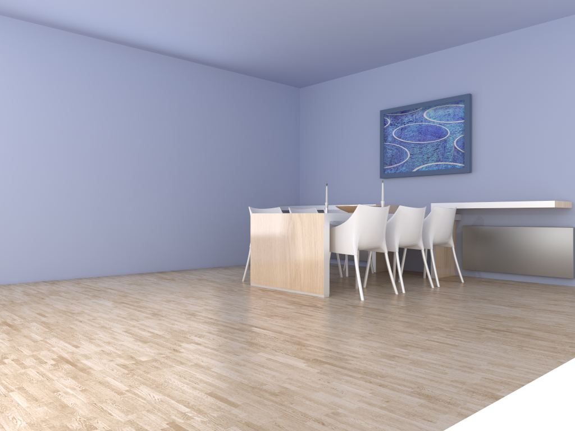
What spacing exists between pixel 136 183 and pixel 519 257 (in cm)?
439

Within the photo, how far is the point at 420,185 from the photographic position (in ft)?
20.4

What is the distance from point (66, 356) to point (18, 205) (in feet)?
10.6

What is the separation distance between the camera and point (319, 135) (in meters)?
7.50

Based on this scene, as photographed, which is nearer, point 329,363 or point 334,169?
point 329,363

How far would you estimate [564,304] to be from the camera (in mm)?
3922

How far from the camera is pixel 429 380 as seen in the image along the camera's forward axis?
6.89 feet

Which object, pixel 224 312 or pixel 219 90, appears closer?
pixel 224 312

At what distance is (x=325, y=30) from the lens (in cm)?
537

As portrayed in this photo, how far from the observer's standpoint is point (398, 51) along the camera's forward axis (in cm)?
607

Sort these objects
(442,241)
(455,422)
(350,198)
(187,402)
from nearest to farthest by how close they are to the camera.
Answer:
1. (455,422)
2. (187,402)
3. (442,241)
4. (350,198)

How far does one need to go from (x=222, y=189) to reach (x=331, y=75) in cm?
225

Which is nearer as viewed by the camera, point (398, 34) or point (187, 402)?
point (187, 402)

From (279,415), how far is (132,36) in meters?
4.99

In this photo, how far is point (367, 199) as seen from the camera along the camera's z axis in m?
6.83

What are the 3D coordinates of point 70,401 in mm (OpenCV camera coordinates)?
(-807, 692, 1851)

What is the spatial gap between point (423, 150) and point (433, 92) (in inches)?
28.1

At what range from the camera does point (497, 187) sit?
5502 mm

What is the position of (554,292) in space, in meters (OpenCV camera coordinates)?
(2.43, 0.70, 4.53)

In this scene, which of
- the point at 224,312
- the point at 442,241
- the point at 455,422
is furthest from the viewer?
the point at 442,241

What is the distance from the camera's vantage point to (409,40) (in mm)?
5678

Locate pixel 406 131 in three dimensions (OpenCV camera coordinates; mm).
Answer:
(1501, -1061, 6292)

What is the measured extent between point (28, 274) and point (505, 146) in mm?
5246
